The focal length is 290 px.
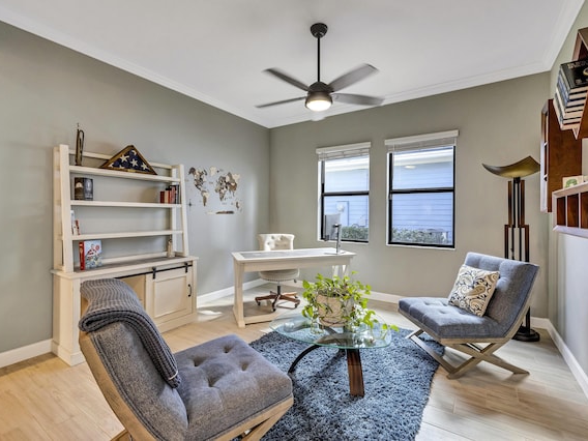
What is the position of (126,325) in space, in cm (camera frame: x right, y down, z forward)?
(-61, 38, 108)

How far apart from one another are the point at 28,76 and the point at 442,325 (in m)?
3.89

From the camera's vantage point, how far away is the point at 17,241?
97.7 inches

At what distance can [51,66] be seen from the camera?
266 centimetres

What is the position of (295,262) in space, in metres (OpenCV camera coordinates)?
(0.02, 0.48, 3.35)

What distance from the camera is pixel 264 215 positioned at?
5.15 meters

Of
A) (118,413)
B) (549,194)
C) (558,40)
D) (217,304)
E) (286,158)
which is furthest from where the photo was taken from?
(286,158)

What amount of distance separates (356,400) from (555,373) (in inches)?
64.6

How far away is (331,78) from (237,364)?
319 cm

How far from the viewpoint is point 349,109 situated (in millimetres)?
4247

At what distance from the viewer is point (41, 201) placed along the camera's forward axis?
260 cm

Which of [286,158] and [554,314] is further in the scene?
[286,158]

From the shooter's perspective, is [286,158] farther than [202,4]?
Yes

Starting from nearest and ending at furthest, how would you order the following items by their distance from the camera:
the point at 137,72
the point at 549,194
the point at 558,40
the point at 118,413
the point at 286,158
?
the point at 118,413, the point at 549,194, the point at 558,40, the point at 137,72, the point at 286,158

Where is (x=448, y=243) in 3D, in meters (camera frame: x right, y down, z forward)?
(1.96, 0.29, 3.64)

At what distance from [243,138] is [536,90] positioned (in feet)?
12.4

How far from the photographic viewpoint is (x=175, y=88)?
3.65m

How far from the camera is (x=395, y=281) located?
12.8 feet

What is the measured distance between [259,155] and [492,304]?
3.91 m

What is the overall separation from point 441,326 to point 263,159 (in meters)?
3.86

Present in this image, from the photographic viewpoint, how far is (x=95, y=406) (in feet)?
6.25

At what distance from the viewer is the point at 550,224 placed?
2897 mm

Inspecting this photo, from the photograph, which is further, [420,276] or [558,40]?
[420,276]
